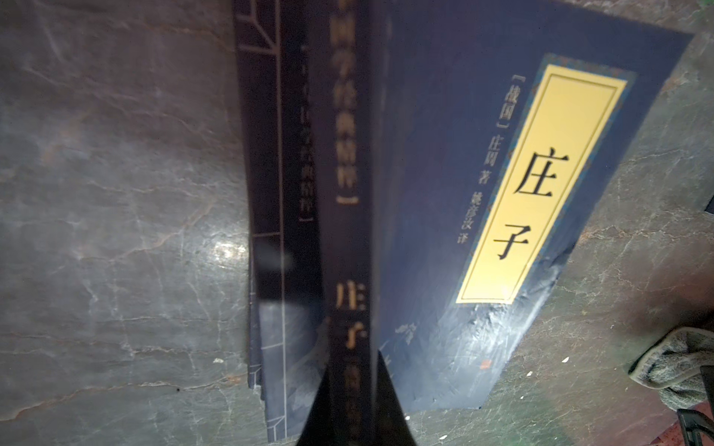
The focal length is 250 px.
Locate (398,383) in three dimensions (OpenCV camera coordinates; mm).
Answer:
(20, 74, 125)

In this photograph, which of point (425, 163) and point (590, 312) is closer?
point (425, 163)

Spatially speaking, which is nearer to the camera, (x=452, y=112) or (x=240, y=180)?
(x=452, y=112)

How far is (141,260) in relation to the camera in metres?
0.116

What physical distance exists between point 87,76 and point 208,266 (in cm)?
8.1

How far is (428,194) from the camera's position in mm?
90

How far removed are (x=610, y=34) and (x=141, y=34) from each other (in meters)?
0.153

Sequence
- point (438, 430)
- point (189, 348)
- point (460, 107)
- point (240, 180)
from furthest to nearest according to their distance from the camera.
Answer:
point (438, 430) > point (189, 348) > point (240, 180) > point (460, 107)

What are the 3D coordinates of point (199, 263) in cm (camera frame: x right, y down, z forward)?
(-7.8, 1.9, 12.5)

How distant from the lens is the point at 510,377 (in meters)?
0.267

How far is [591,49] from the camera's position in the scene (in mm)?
79

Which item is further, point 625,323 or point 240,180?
point 625,323

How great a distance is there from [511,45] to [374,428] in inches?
4.14

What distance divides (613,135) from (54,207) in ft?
0.713

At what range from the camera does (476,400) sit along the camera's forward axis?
15.4 centimetres

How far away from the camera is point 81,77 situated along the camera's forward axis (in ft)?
0.280

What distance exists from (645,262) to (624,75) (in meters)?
0.253

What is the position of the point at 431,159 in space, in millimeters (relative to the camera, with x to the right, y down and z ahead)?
(25, -20, 85)

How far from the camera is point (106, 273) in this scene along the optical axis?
115mm

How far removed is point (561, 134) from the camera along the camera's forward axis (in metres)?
0.090

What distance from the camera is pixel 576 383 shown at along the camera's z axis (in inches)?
12.74

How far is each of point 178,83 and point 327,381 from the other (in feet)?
0.369

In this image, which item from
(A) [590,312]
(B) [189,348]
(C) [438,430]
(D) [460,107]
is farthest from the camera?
(C) [438,430]
